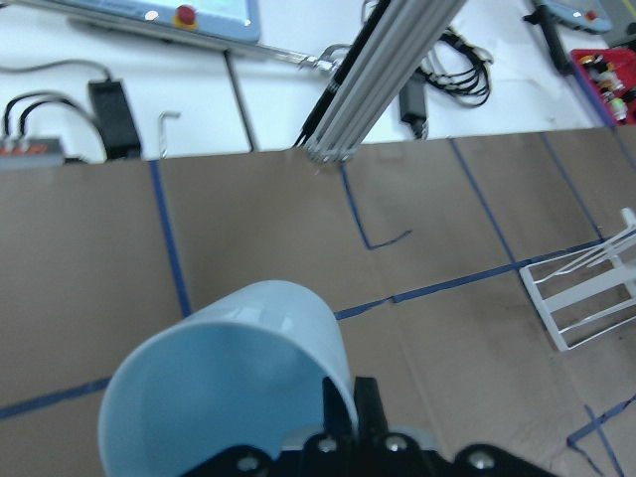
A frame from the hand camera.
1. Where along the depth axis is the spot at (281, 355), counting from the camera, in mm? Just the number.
211
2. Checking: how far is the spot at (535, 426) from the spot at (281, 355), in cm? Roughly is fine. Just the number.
51
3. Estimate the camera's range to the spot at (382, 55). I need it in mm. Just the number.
472
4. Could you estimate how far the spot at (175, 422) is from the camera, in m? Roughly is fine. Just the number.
0.18
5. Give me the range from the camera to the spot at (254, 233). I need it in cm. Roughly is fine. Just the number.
55
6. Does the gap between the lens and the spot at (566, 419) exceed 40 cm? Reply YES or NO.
YES
